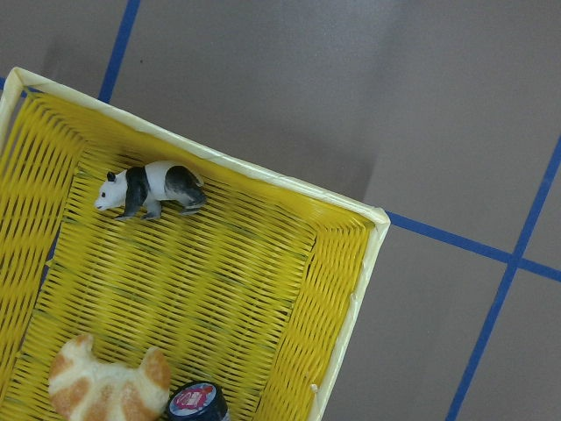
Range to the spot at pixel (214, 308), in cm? About 36.9 cm from the camera.
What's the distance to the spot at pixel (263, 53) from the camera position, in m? 0.357 m, roughly.
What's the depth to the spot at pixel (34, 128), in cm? 30.6 cm, roughly.
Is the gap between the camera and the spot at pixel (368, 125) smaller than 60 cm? Yes.
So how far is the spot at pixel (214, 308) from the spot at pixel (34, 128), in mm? About 206 mm, straight-line.
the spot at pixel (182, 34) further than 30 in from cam No.
